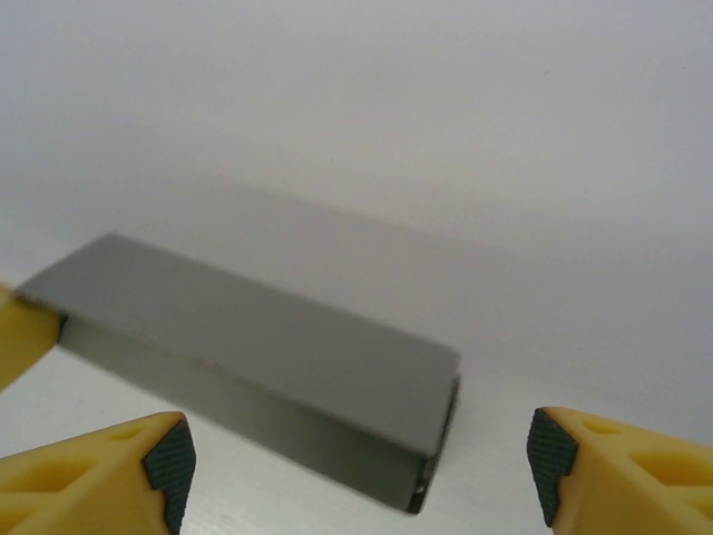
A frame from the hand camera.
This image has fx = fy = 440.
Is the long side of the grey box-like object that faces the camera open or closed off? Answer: It is open, so you can see into the hollow space under its top panel.
Could you work out the distance between the surface at (627, 321) and the white table at (535, 167)? A rough figure will do. Answer: ~10 centimetres
At what distance from the camera does the surface at (165, 225) appear? A rough figure will do. Answer: ~29 centimetres
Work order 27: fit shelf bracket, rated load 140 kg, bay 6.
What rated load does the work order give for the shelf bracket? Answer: The work order gives a rated load of 140 kg.
How far does the white table at (535, 167) lie from the point of view of this shot? A rough figure will do. Answer: ~25 centimetres
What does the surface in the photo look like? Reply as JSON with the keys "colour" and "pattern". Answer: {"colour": "white", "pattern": "plain"}
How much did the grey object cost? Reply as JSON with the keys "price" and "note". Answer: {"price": null, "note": "The photo can't show what the object cost."}
